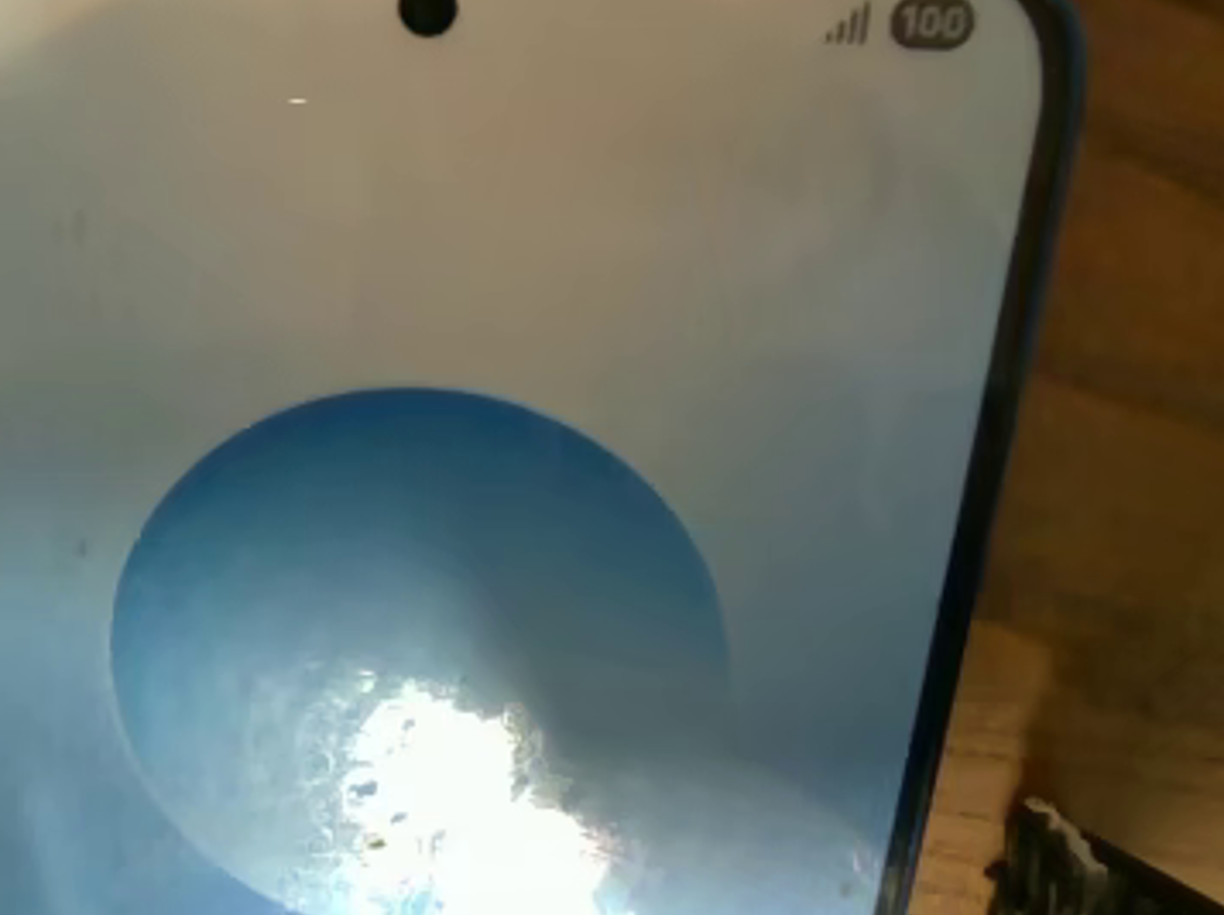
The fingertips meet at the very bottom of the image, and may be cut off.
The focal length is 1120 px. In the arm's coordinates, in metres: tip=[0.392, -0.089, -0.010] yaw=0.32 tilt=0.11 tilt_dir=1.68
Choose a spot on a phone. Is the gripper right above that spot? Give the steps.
Phone: pixel (444, 245)
Where the gripper would land: (467, 891)
Gap right in the picture ~ -0.002 m
Gap up in the picture ~ 0.055 m
Picture right, in the arm's axes = (cos(yaw), sin(yaw)) = (cos(0.32), sin(0.32)) = (0.949, 0.315)
Picture up, in the arm's axes = (-sin(yaw), cos(yaw)) = (-0.315, 0.949)
Move = gap right * picture right + gap up * picture up = -0.002 * (0.949, 0.315) + 0.055 * (-0.315, 0.949) = (-0.019, 0.052) m
Target = tip + move = (0.392, -0.089) + (-0.019, 0.052) = (0.373, -0.037) m
Distance to move = sqrt((-0.019)**2 + 0.052**2) = 0.055 m
Lined up (within 0.02 m)? 0.055 >= 0.02, so no
